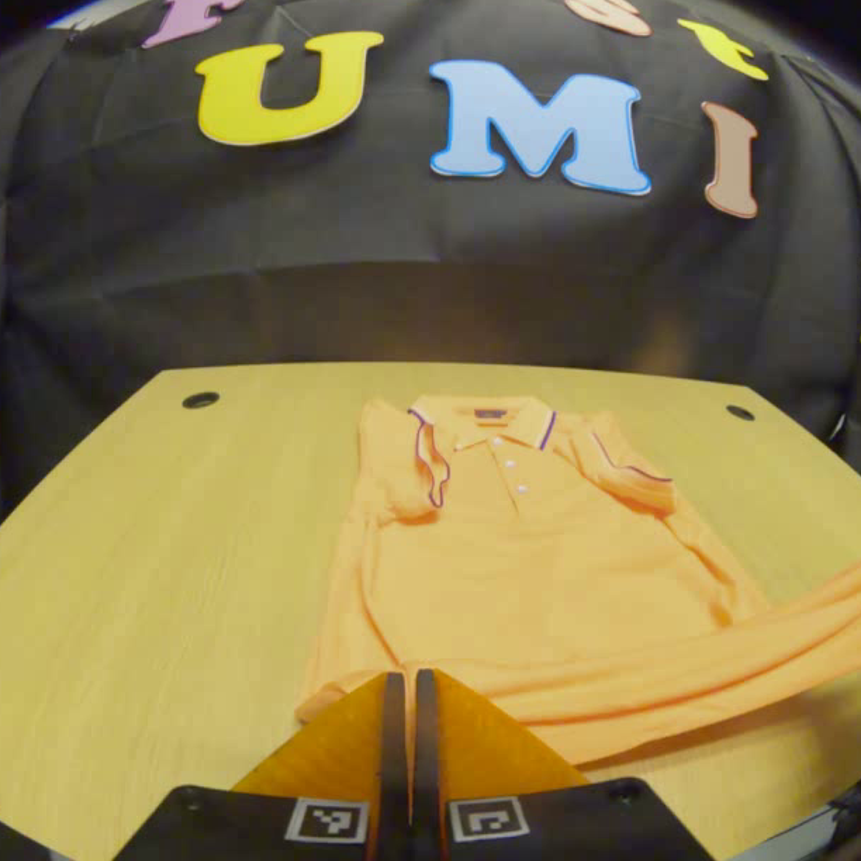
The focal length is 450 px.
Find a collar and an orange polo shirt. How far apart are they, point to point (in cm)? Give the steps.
Collar: at (446, 412), depth ≈ 55.3 cm
Orange polo shirt: at (535, 574), depth ≈ 32.9 cm
Offset across the image ≈ 18.5 cm
Depth offset = 55.3 - 32.9 = 22.4 cm
Straight-line distance = √(offset across the image² + depth offset²) = √(18.5² + 22.4²) = 29.1 cm
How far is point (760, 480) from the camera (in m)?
0.440
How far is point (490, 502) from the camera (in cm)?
40.8
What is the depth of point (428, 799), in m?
0.072
